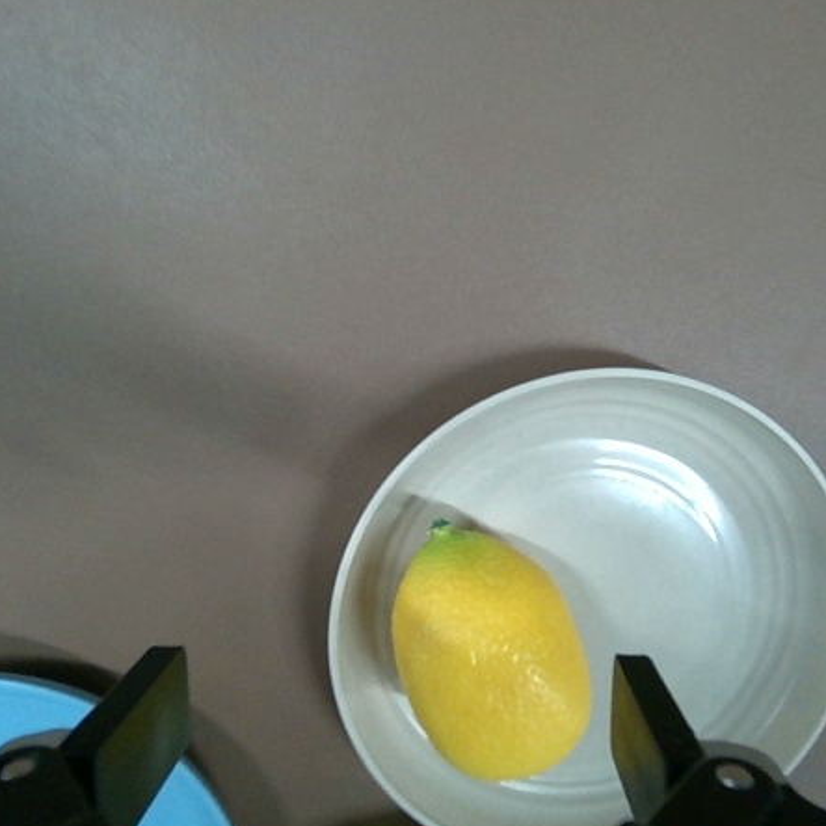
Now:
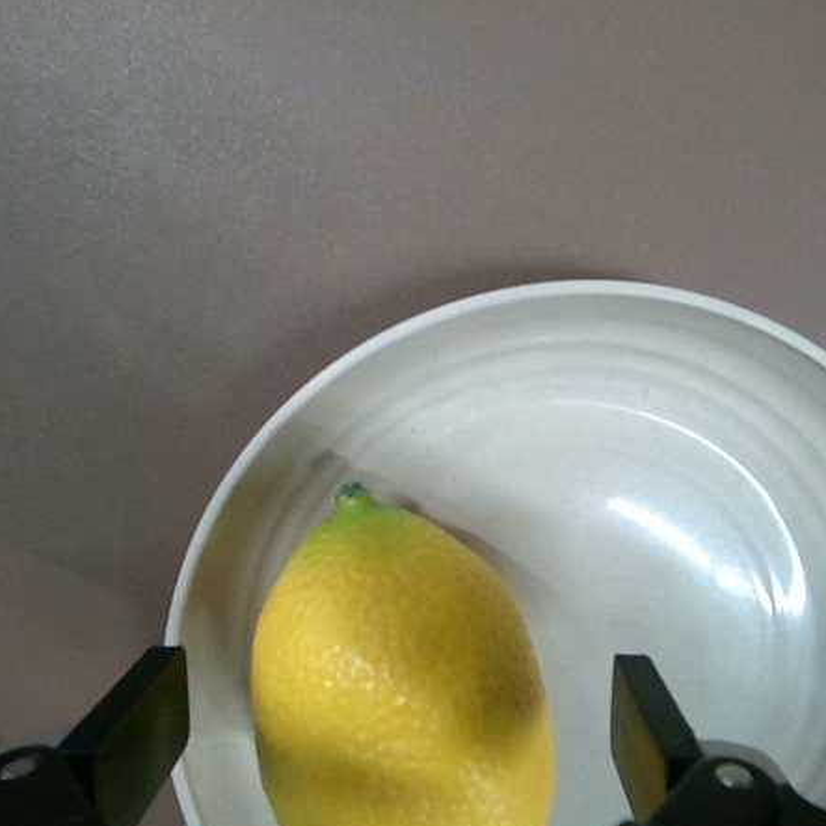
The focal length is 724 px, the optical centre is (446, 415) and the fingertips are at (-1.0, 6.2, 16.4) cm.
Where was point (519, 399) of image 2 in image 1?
[536, 441]
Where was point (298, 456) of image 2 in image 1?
[394, 502]
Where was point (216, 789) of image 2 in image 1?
[369, 726]
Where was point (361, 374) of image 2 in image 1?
[433, 447]
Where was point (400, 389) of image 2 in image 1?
[457, 449]
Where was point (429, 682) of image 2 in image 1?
[515, 643]
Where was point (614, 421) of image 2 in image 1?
[602, 449]
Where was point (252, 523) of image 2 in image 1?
[369, 549]
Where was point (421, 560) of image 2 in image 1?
[496, 568]
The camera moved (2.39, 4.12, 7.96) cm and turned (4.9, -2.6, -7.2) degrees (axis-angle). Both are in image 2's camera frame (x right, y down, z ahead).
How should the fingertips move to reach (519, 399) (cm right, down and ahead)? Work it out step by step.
In image 1: (536, 441)
Lens distortion: small
With the camera's turn undone = (536, 441) rotated by (-4.9, 2.6, 7.2) degrees = (562, 517)
Parallax in y = 517 − 399 = 118 px
Pixels from centre = 517 − 415 = 102 px
Depth = (focal length × move down − pixels from centre × move ahead) ÷ parallax = (724 × 4.12 − 102 × 7.96) ÷ 118 = (2982.88 − 811.92) ÷ 118 = 2170.96 ÷ 118 = 18.4 cm
Right of the camera = (x − centre x) × depth ÷ focal length = (519 − 446) × 18.4 ÷ 724 = 1.9 cm
Down from the camera = (y − centre y) × depth ÷ focal length = (399 − 415) × 18.4 ÷ 724 = -0.4 cm
Offset = (right, down, depth) − fingertips = (1.9, -0.4, 18.4) − (-1.0, 6.2, 16.4) = (2.9, -6.6, 2.0) cm
Would closing now pinch that exact spot? no
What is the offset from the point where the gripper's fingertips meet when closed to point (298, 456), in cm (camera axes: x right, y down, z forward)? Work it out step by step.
In image 1: (394, 502)
Lens distortion: small
With the camera's turn undone = (394, 502) rotated by (-4.9, 2.6, 7.2) degrees = (412, 560)
Parallax in x = 412 − 298 = 114 px
Pixels from centre = 412 − 446 = -34 px
Depth = (focal length × move right − pixels from centre × move ahead) ÷ parallax = (724 × 2.39 − (-34) × 7.96) ÷ 114 = (1730.36 − (-270.64)) ÷ 114 = 2001 ÷ 114 = 17.6 cm
Right of the camera = (x − centre x) × depth ÷ focal length = (298 − 446) × 17.6 ÷ 724 = -3.6 cm
Down from the camera = (y − centre y) × depth ÷ focal length = (456 − 415) × 17.6 ÷ 724 = 1.0 cm
Offset = (right, down, depth) − fingertips = (-3.6, 1.0, 17.6) − (-1.0, 6.2, 16.4) = (-2.6, -5.2, 1.2) cm
Would closing now pinch that exact spot? no
